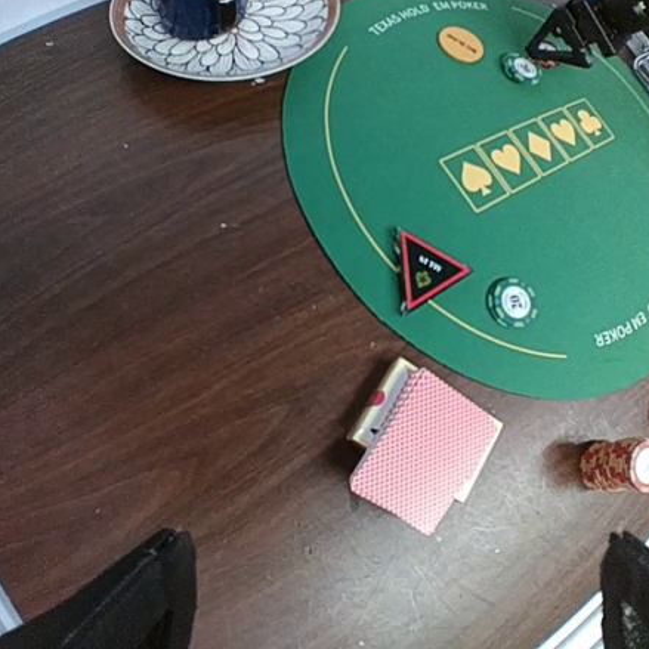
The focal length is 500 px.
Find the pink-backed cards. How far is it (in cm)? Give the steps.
Location: (425, 450)
Opposite edges: (391, 513), (464, 396)
Span in pixels = √((464 − 391)² + (513 − 396)²) = 138 px
True span ≈ 9.0 cm
Distance = focal length × true span ÷ span in pixels = 500 × 9.0 ÷ 138 = 32.6 cm
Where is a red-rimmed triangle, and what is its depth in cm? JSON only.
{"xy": [429, 268], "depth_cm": 37.2}
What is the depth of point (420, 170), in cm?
40.6
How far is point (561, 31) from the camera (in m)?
0.410
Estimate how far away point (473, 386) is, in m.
0.370
